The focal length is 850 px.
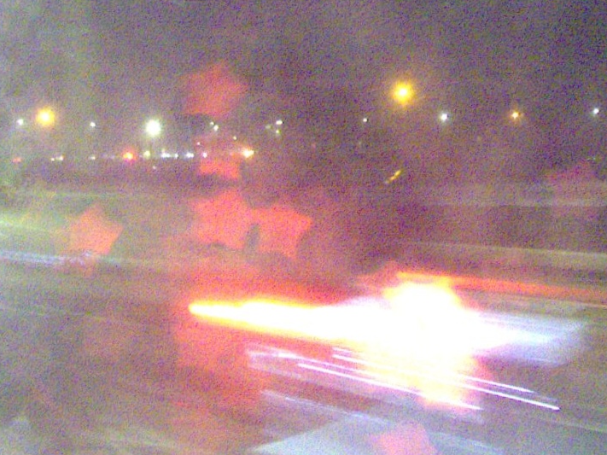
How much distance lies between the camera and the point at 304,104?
804 inches

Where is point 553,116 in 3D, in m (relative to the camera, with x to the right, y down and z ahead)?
(3.10, -1.36, 10.65)

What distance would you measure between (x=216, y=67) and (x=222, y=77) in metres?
0.32

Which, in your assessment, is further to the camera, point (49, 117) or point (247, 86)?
point (49, 117)

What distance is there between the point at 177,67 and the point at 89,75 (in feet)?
37.2

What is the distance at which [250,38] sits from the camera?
22.6m

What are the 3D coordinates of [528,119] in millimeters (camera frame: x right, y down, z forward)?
(2759, -1308, 10521)

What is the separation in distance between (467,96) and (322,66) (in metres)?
10.3

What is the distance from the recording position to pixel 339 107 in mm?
21589

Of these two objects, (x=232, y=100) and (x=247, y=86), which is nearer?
(x=247, y=86)

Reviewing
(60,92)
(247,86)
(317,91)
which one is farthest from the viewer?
(317,91)

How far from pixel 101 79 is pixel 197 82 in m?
11.4

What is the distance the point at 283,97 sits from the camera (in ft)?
71.2

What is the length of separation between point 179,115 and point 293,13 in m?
4.02

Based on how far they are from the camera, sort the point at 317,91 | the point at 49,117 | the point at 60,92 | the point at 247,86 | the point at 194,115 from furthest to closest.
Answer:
the point at 49,117 > the point at 194,115 > the point at 317,91 > the point at 247,86 > the point at 60,92

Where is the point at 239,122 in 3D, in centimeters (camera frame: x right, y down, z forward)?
(-155, -245, 2016)

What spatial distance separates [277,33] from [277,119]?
2.20m

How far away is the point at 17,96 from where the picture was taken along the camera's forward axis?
26.7 m

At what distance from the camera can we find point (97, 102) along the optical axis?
1007 cm

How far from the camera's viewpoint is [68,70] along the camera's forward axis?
396 inches

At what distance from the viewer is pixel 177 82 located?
21.1 m

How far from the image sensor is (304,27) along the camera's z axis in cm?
2164

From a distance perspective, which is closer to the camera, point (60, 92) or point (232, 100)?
point (60, 92)
